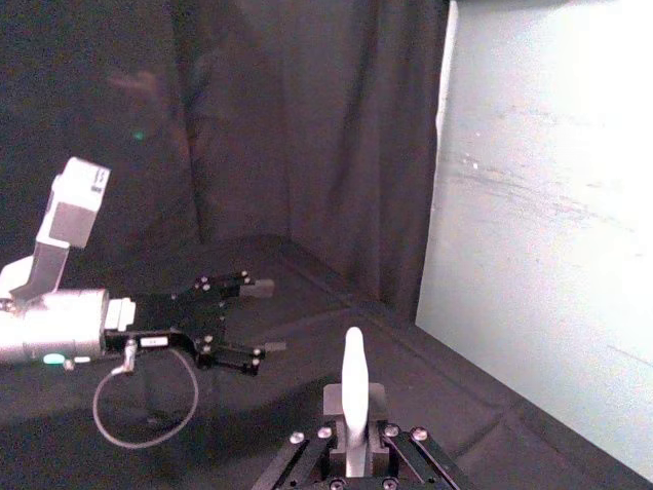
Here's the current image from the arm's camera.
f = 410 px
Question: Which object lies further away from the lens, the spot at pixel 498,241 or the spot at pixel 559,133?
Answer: the spot at pixel 498,241

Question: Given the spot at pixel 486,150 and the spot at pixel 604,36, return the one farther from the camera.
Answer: the spot at pixel 486,150

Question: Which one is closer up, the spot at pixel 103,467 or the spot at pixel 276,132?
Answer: the spot at pixel 103,467

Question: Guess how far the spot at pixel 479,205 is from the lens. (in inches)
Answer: around 32.4 in

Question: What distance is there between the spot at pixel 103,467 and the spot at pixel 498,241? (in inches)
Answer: around 28.8 in

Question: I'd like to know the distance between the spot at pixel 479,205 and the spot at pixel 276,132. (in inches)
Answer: around 17.3 in

